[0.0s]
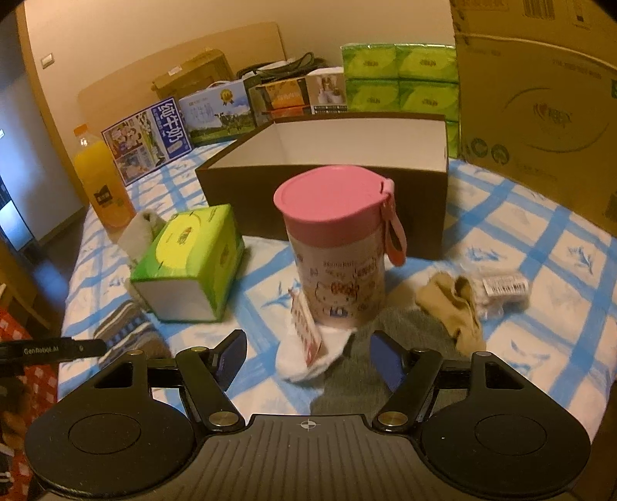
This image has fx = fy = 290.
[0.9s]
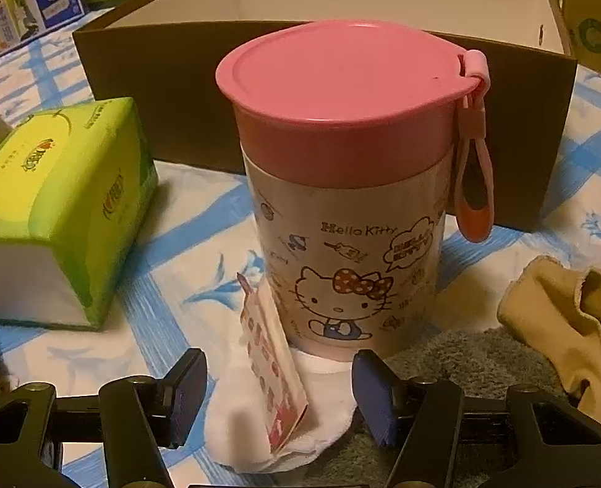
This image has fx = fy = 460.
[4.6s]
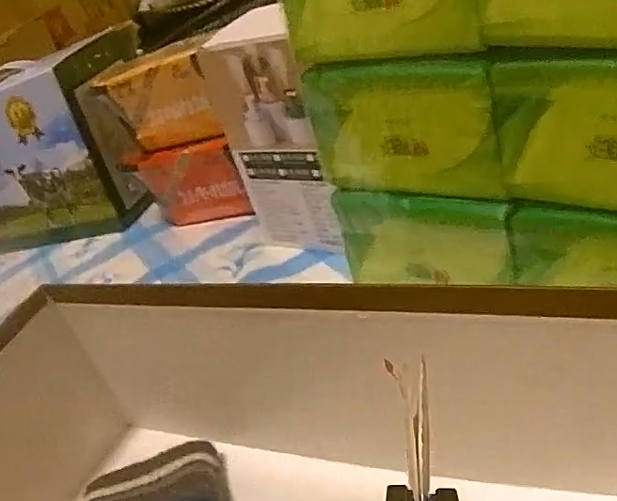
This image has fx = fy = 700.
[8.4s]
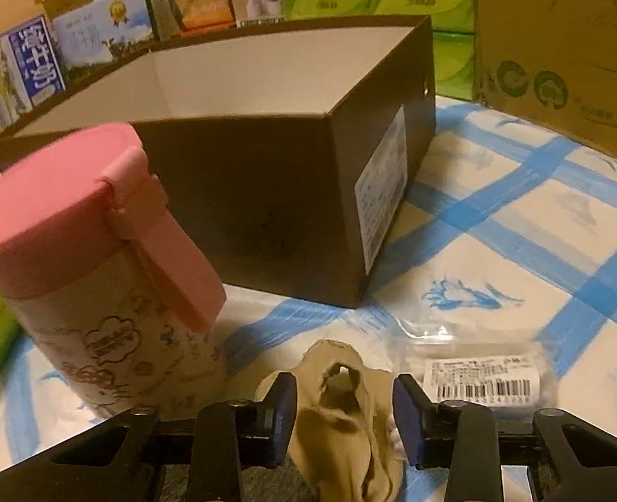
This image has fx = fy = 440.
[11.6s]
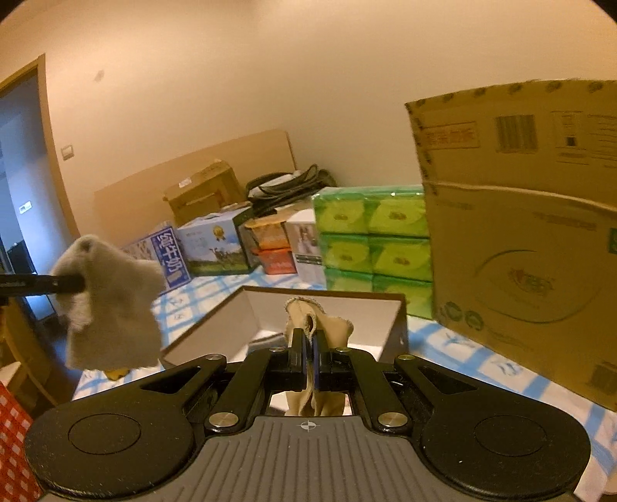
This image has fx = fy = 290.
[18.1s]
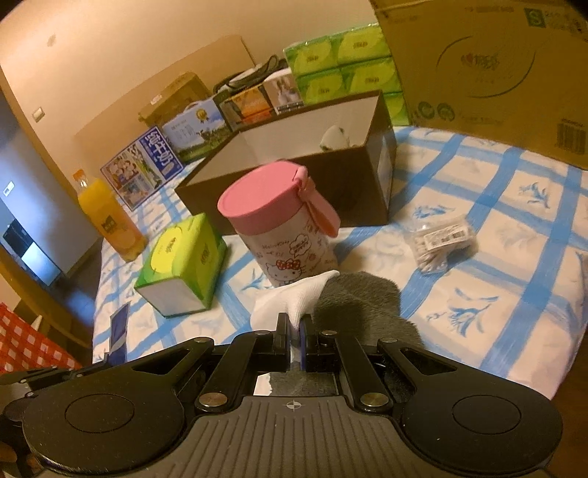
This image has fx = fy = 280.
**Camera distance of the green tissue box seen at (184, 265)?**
That's 34.1cm.

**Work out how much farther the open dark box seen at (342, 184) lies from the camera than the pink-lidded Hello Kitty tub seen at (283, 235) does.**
Just about 6.0cm.

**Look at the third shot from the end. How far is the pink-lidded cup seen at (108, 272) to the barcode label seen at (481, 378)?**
It comes to 15.6cm.

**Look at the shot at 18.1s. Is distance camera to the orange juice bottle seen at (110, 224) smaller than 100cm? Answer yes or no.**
yes

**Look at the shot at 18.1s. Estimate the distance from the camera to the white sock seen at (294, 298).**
Close to 15.7cm.

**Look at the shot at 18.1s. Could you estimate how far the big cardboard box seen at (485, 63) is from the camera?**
27.4cm.

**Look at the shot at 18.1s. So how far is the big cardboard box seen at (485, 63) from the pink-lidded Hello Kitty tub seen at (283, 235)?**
Straight line: 42.4cm.

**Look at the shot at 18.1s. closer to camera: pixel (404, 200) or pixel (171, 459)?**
Should be pixel (171, 459).

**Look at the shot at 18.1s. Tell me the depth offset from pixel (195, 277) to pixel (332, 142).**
Around 6.8cm deeper.

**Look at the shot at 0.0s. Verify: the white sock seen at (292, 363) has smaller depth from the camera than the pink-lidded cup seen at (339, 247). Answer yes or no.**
no

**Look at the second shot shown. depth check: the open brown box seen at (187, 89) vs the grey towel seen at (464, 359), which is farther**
The open brown box, it's more distant.

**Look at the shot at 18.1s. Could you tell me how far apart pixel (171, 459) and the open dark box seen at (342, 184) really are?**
~32.1cm

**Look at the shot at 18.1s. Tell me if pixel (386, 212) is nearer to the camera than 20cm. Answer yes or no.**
no

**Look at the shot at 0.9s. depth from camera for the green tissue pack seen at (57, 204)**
Roughly 20.9cm from the viewpoint.

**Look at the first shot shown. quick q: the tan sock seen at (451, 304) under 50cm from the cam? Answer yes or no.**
yes

